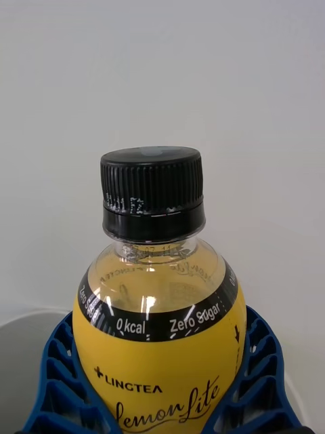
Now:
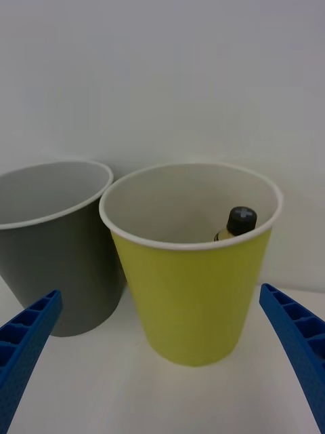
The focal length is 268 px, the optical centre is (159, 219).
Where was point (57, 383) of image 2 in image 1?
out of view
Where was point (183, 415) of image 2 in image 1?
out of view
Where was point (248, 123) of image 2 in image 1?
[256, 293]
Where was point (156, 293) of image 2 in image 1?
out of view
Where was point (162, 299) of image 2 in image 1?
out of view
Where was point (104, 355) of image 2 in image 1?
out of view
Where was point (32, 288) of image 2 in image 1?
out of view
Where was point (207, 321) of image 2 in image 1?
out of view
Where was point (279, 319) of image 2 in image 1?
on the gripper
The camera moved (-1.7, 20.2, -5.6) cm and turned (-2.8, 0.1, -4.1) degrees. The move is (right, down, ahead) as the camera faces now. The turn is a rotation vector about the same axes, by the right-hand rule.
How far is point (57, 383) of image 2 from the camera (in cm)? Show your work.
Match in image 1: out of view, so can't triangulate
Depth by eye ≈ 35.9 cm
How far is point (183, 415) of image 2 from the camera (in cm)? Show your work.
Match in image 1: out of view, so can't triangulate
Depth by eye ≈ 31.6 cm
